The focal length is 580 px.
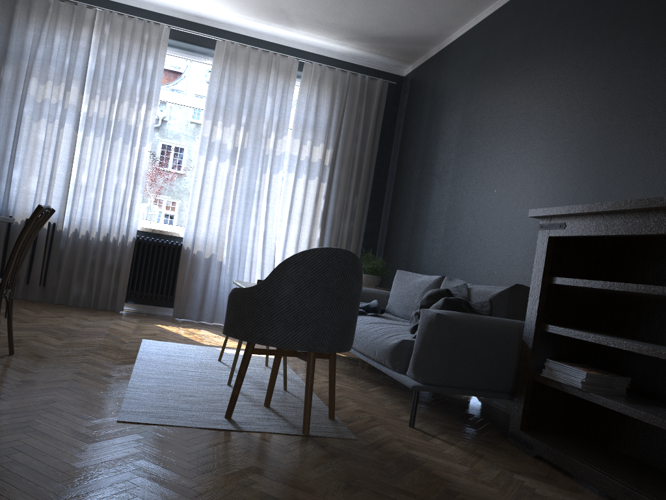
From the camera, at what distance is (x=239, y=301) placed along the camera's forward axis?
2.50 meters

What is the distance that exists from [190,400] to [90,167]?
3.43 m

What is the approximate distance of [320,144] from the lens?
598cm

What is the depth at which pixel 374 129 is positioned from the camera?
6.09 metres

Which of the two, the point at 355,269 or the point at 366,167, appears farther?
the point at 366,167

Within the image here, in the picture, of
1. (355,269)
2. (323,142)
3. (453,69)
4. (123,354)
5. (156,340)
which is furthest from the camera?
(323,142)

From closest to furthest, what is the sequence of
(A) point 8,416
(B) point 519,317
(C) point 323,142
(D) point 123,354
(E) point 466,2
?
(A) point 8,416
(B) point 519,317
(D) point 123,354
(E) point 466,2
(C) point 323,142

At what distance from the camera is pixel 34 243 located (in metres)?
5.30

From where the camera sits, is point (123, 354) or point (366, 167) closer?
point (123, 354)

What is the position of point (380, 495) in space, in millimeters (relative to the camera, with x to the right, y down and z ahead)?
(159, 785, 1915)

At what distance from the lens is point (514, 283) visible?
3.76 m

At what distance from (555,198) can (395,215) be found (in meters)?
2.62

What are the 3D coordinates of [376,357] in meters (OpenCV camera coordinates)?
(0.25, 0.56, 3.28)

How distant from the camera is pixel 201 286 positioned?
5643 millimetres

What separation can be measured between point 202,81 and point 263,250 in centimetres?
191

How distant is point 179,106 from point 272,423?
433cm

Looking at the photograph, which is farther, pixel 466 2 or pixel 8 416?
pixel 466 2

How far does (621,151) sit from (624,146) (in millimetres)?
29

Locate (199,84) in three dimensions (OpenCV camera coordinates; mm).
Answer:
(-1394, -1815, 6013)

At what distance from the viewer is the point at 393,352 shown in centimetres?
311

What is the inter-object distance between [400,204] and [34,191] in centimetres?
350

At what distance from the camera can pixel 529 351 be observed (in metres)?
2.81

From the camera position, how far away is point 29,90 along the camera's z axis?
17.3 ft
